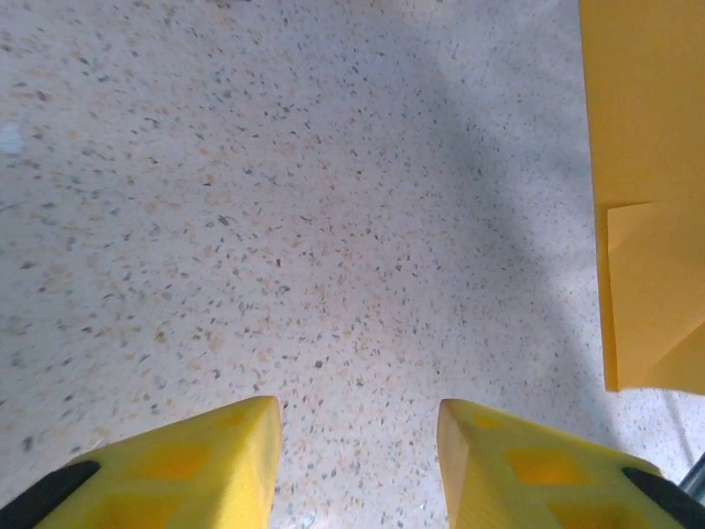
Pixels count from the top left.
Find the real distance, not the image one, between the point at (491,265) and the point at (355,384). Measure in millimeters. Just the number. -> 135
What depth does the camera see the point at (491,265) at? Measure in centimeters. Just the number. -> 28.4
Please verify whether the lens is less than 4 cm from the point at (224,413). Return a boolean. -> false
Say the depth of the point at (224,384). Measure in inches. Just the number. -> 6.5
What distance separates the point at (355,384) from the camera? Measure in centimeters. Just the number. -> 20.1
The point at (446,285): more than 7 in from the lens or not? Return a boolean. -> true
